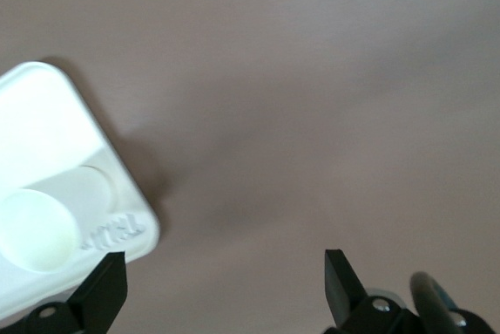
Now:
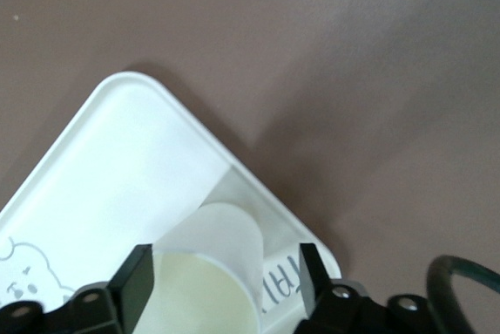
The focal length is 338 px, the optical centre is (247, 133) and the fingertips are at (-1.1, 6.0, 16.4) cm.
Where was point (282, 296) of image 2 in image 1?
[119, 238]
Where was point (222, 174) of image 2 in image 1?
[97, 150]
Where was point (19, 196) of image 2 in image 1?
out of view
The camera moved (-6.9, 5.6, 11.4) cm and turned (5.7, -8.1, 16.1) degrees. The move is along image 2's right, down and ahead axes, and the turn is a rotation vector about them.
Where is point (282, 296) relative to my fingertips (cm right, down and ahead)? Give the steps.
In image 1: (119, 238)
Lens distortion: small
Without the rotation = (119, 238) rotated by (-5.7, 8.1, -16.1) degrees = (205, 297)
Parallax in x = 205 − 282 = -77 px
Pixels from centre = 205 − 247 = -42 px
Depth = (focal length × move right − pixels from centre × move ahead) ÷ parallax = (338 × (-6.9) − (-42) × 11.4) ÷ (-77) = (-2332.2 − (-478.8)) ÷ (-77) = -1853.4 ÷ (-77) = 24.1 cm
Right of the camera = (x − centre x) × depth ÷ focal length = (282 − 247) × 24.1 ÷ 338 = 2.5 cm
Down from the camera = (y − centre y) × depth ÷ focal length = (296 − 133) × 24.1 ÷ 338 = 11.6 cm
From the fingertips = (right, down, depth) − fingertips = (2.5, 11.6, 24.1) − (-1.1, 6.0, 16.4) = (3.6, 5.6, 7.7) cm
Between the fingers? no
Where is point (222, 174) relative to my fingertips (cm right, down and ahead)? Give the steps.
In image 1: (97, 150)
Lens distortion: small
Without the rotation = (97, 150) rotated by (-5.7, 8.1, -16.1) degrees = (163, 215)
Parallax in x = 163 − 222 = -59 px
Pixels from centre = 163 − 247 = -84 px
Depth = (focal length × move right − pixels from centre × move ahead) ÷ parallax = (338 × (-6.9) − (-84) × 11.4) ÷ (-59) = (-2332.2 − (-957.6)) ÷ (-59) = -1374.6 ÷ (-59) = 23.3 cm
Right of the camera = (x − centre x) × depth ÷ focal length = (222 − 247) × 23.3 ÷ 338 = -1.7 cm
Down from the camera = (y − centre y) × depth ÷ focal length = (174 − 133) × 23.3 ÷ 338 = 2.8 cm
From the fingertips = (right, down, depth) − fingertips = (-1.7, 2.8, 23.3) − (-1.1, 6.0, 16.4) = (-0.6, -3.2, 6.9) cm
Between the fingers? no
